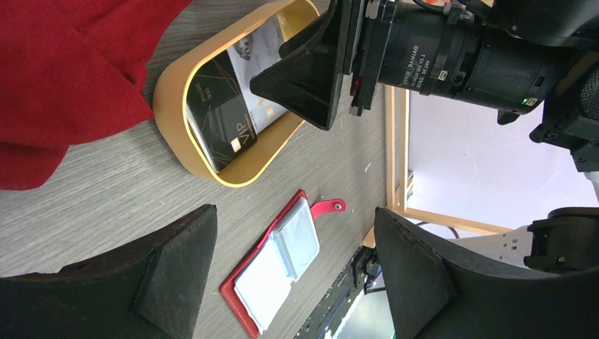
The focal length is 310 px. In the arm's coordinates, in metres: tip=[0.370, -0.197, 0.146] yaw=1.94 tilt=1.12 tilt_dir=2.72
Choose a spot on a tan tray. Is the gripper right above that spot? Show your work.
Tan tray: pixel (169, 100)
Spot straight below the gripper: (148, 177)
Offset right in the image ≈ 0.001 m
Offset up in the image ≈ 0.054 m
Image right, in the arm's axes = (cos(yaw), sin(yaw)) = (cos(1.94), sin(1.94)) = (-0.361, 0.933)
Image up, in the arm's axes = (-sin(yaw), cos(yaw)) = (-0.933, -0.361)
Move = offset right × image right + offset up × image up = 0.001 × (-0.361, 0.933) + 0.054 × (-0.933, -0.361) = (-0.051, -0.019) m
New position = tip + move = (0.370, -0.197) + (-0.051, -0.019) = (0.319, -0.216) m
Length of the move = √((-0.051)² + (-0.019)²) = 0.054 m
Lined up (within 0.02 m)? 0.054 ≥ 0.02, so no
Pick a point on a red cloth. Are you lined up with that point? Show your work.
Red cloth: pixel (78, 45)
Spot straight below the gripper: (148, 177)
Offset right in the image ≈ -0.043 m
Offset up in the image ≈ 0.082 m
Image right, in the arm's axes = (cos(yaw), sin(yaw)) = (cos(1.94), sin(1.94)) = (-0.361, 0.933)
Image up, in the arm's axes = (-sin(yaw), cos(yaw)) = (-0.933, -0.361)
Move = offset right × image right + offset up × image up = -0.043 × (-0.361, 0.933) + 0.082 × (-0.933, -0.361) = (-0.061, -0.070) m
New position = tip + move = (0.370, -0.197) + (-0.061, -0.070) = (0.309, -0.267) m
Length of the move = √((-0.061)² + (-0.070)²) = 0.093 m
Lined up (within 0.02 m)? 0.093 ≥ 0.02, so no
